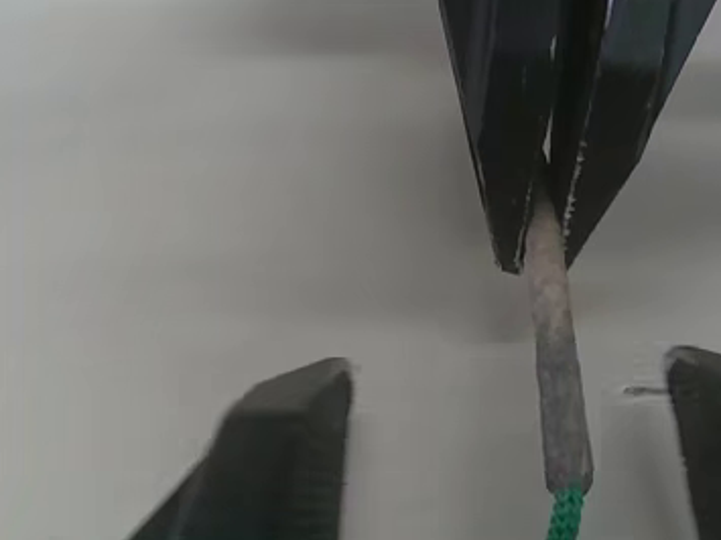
The distance between the lens and pixel x=187, y=516 is 0.07 m.
The segment joining pixel x=260, y=431 and pixel x=555, y=370 has a length of 0.03 m.
Measured from the camera, pixel x=260, y=431 is 0.07 m away.
From the lens, pixel x=622, y=35 is about 0.09 m away.
